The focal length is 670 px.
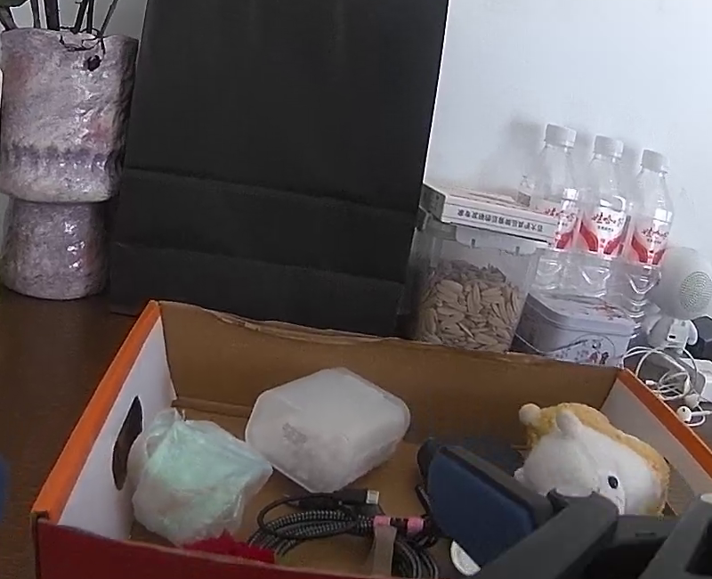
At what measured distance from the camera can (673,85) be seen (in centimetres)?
69.2

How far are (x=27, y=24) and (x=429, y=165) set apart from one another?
1.366 feet

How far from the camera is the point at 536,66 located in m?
0.66

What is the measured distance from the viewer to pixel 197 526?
26.3 cm

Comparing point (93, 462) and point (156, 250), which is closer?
point (93, 462)

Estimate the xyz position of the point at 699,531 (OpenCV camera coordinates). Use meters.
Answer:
(0.052, 0.034, 0.083)

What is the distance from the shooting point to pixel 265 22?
51.9 centimetres

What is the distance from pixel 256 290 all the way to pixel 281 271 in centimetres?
2.8

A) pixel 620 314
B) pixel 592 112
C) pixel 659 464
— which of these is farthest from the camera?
pixel 592 112

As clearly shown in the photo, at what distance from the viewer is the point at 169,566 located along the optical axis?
0.19 meters

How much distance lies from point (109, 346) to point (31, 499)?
207 millimetres

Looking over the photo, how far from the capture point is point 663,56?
68.1 cm

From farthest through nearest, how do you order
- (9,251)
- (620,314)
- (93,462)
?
(620,314) → (9,251) → (93,462)

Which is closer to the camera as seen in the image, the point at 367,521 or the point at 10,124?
the point at 367,521

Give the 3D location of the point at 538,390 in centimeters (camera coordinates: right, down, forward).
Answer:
(12.7, 6.8, 44.3)

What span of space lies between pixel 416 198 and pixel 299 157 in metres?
0.10

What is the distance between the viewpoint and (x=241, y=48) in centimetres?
52.1

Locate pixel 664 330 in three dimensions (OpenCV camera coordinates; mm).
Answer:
(367, 47, 724)

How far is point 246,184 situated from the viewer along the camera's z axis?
1.799ft

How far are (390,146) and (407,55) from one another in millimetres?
78

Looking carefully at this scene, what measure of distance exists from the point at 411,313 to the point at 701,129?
43.8cm

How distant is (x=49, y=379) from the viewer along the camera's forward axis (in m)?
0.42

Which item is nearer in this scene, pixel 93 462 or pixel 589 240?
pixel 93 462
